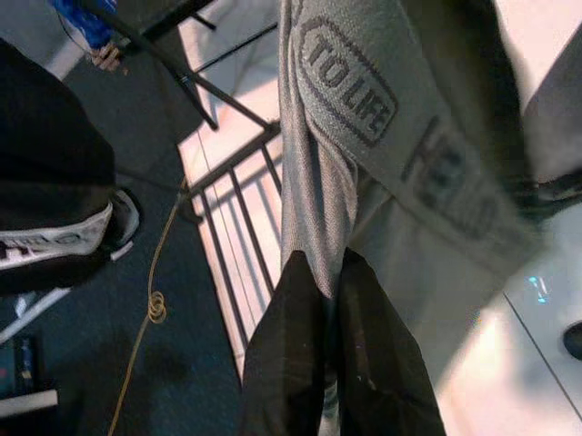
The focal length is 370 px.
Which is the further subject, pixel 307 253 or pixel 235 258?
pixel 235 258

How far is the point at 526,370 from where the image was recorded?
610 millimetres

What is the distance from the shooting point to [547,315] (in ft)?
2.01

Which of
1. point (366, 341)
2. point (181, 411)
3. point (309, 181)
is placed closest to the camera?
point (366, 341)

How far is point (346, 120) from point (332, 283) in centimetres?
4.2

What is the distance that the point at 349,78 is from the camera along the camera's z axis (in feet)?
0.30

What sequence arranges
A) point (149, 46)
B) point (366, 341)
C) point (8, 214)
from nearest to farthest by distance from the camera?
point (366, 341) → point (8, 214) → point (149, 46)

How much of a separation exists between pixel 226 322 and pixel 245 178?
388 mm

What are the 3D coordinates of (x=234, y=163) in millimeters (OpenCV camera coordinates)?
(-147, -133, 893)

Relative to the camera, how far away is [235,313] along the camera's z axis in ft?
3.01

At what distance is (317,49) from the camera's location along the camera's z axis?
88mm

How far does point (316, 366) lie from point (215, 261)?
0.97 m

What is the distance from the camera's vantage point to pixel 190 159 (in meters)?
1.16

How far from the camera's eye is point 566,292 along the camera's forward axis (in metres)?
0.60

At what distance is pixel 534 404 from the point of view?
1.952ft

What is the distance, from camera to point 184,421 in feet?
3.02

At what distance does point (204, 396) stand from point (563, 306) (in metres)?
0.79

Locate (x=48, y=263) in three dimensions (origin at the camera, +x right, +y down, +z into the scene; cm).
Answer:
(-19.3, 3.6, 28.7)

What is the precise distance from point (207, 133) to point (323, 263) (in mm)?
1129

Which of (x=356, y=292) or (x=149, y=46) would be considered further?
(x=149, y=46)

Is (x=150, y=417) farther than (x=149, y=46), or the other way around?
(x=150, y=417)

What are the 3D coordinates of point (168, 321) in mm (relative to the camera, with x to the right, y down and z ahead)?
(-354, 291, 1028)
